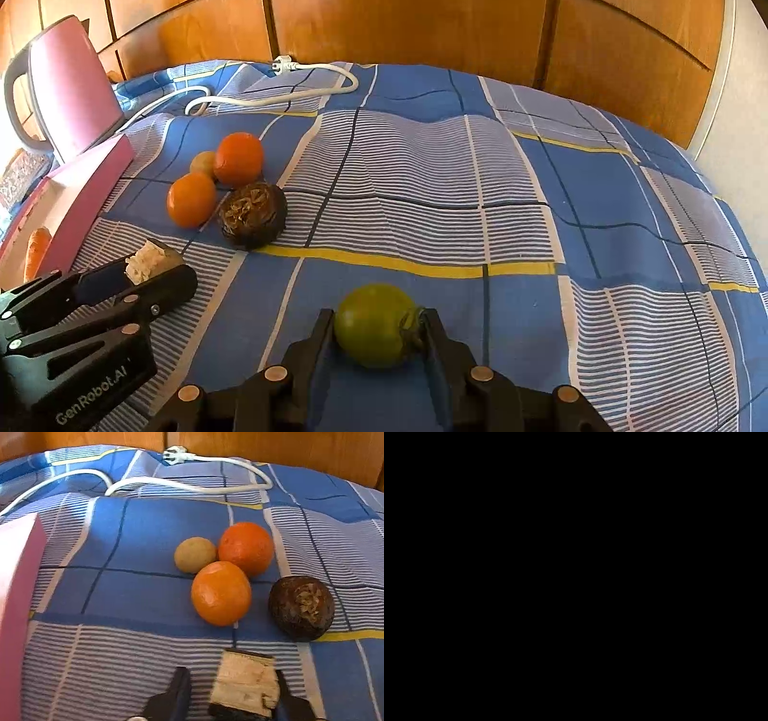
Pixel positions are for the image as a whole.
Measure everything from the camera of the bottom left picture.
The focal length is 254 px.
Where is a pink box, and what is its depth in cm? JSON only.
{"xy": [11, 652], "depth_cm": 9.4}
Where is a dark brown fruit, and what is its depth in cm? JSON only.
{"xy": [301, 607], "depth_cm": 13.4}
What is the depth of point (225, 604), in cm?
13.2
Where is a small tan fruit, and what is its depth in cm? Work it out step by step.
Position in the image: (195, 555)
Edges: (176, 566), (212, 542)
Apparent span = sqrt((212 - 176)^2 + (566 - 542)^2) = 43 px
Actual span ≈ 2.9 cm
Distance = focal length * actual span / apparent span = 254 * 2.9 / 43 = 17.1 cm
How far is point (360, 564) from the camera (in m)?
0.198
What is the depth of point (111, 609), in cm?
14.4
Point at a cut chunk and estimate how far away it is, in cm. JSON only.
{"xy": [245, 689], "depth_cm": 9.9}
